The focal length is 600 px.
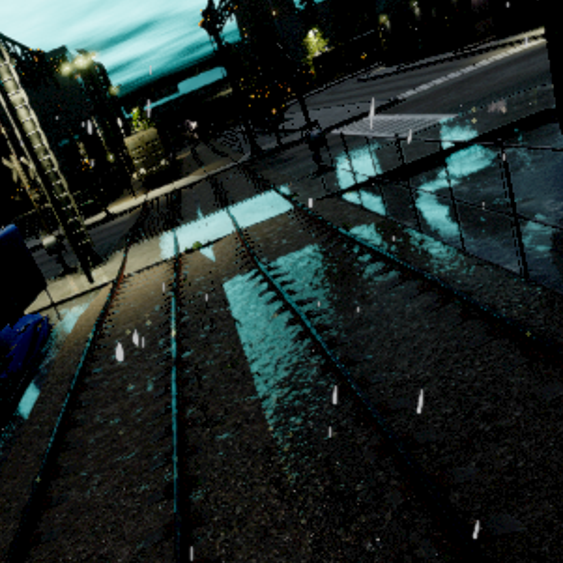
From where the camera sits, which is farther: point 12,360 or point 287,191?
point 287,191

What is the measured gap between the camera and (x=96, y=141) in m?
70.5

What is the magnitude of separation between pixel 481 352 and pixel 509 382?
833mm

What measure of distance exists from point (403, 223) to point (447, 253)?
2.88m

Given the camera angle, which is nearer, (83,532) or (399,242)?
(83,532)

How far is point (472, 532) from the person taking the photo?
4.99m

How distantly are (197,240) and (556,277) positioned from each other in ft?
44.6

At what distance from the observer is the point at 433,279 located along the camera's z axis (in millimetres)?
10016

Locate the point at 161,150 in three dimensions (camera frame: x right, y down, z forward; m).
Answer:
(-9.06, -9.69, 45.39)

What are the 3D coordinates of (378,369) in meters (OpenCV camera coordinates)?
(1.29, 1.21, 8.26)

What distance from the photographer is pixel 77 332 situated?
15.4m

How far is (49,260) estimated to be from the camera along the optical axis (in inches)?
1260

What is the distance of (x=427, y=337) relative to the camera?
8.70 m

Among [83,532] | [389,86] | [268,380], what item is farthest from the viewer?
[389,86]

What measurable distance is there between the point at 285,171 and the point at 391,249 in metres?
19.2

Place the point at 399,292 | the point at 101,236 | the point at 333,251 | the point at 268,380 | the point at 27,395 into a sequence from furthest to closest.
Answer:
1. the point at 101,236
2. the point at 333,251
3. the point at 27,395
4. the point at 399,292
5. the point at 268,380

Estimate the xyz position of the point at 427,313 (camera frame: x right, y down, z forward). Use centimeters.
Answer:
(217, 52, 945)

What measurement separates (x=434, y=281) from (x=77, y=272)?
1755 centimetres

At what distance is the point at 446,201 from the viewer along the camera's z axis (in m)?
16.5

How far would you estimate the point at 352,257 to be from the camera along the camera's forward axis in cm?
1320

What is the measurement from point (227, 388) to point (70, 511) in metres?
3.08

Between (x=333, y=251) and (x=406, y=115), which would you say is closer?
(x=333, y=251)

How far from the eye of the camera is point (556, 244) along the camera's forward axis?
1109cm
